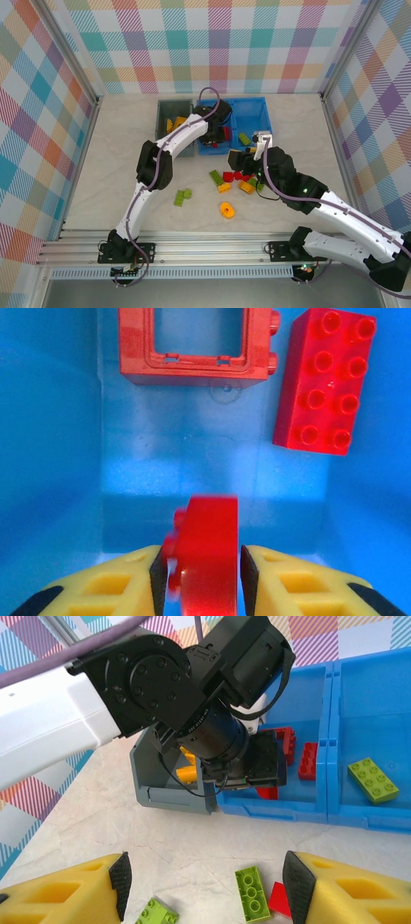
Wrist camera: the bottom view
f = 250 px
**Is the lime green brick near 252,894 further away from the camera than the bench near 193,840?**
no

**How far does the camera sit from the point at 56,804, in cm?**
67.3

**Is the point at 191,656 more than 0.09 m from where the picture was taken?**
yes

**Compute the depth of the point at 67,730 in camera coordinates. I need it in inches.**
6.4

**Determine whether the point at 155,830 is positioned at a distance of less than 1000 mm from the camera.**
yes

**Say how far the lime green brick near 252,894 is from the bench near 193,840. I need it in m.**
0.137

